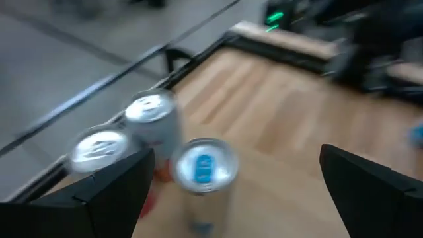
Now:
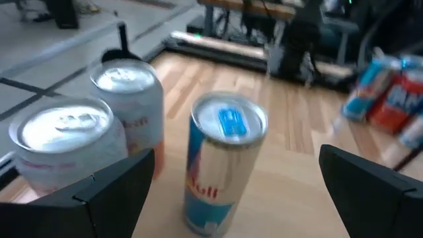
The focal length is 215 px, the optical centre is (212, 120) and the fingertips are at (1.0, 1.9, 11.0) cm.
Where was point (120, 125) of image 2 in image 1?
[137, 147]
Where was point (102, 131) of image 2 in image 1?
[118, 156]
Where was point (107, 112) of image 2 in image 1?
[126, 140]
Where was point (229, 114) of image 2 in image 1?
[206, 162]
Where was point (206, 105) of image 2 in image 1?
[192, 149]
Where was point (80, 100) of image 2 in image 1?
[111, 128]
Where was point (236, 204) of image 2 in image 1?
[220, 223]
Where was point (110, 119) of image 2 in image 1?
[126, 146]
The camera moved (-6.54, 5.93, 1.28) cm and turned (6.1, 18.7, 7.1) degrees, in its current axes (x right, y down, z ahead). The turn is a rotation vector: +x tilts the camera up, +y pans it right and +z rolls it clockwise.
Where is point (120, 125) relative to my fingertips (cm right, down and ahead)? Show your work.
Same point in image 1: (137, 147)
Lens distortion: small
With the camera's turn undone = (137, 147) rotated by (-6.1, -18.7, -7.1) degrees = (48, 195)
Disparity in x = 48 − 120 = -72 px
Pixels from centre = 48 − 212 = -164 px
Depth = (focal length × move right − pixels from centre × move ahead) ÷ disparity = (215 × (-6.54) − (-164) × 1.28) ÷ (-72) = (-1406.1 − (-209.92)) ÷ (-72) = -1196.18 ÷ (-72) = 16.6 cm
Right of the camera = (x − centre x) × depth ÷ focal length = (120 − 212) × 16.6 ÷ 215 = -7.1 cm
Down from the camera = (y − centre y) × depth ÷ focal length = (125 − 120) × 16.6 ÷ 215 = 0.4 cm
Offset = (right, down, depth) − fingertips = (-7.1, 0.4, 16.6) − (1.0, 1.9, 11.0) = (-8.1, -1.5, 5.6) cm
Would closing now pinch that exact spot? no
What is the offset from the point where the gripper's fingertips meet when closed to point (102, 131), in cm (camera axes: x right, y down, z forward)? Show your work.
Same point in image 1: (118, 156)
Lens distortion: small
With the camera's turn undone = (118, 156) rotated by (-6.1, -18.7, -7.1) degrees = (20, 212)
Disparity in x = 20 − 102 = -82 px
Pixels from centre = 20 − 212 = -192 px
Depth = (focal length × move right − pixels from centre × move ahead) ÷ disparity = (215 × (-6.54) − (-192) × 1.28) ÷ (-82) = (-1406.1 − (-245.76)) ÷ (-82) = -1160.34 ÷ (-82) = 14.2 cm
Right of the camera = (x − centre x) × depth ÷ focal length = (102 − 212) × 14.2 ÷ 215 = -7.3 cm
Down from the camera = (y − centre y) × depth ÷ focal length = (131 − 120) × 14.2 ÷ 215 = 0.7 cm
Offset = (right, down, depth) − fingertips = (-7.3, 0.7, 14.2) − (1.0, 1.9, 11.0) = (-8.3, -1.2, 3.2) cm
Would closing now pinch that exact spot? no
